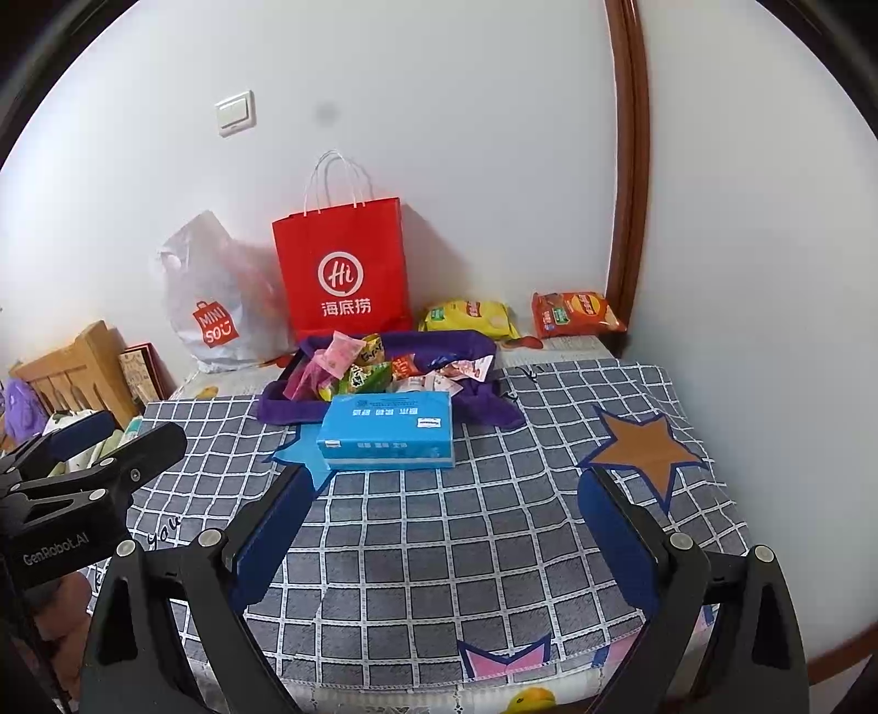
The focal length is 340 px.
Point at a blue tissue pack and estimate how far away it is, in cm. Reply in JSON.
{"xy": [404, 430], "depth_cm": 37.1}
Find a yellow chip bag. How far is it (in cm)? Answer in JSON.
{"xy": [489, 318], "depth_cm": 65.1}
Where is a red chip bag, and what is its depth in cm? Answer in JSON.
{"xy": [559, 313], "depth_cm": 66.1}
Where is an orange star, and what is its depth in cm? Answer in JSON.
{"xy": [645, 447], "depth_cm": 38.6}
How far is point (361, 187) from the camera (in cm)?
57.1
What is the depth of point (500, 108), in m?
0.490
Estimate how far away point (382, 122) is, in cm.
49.6
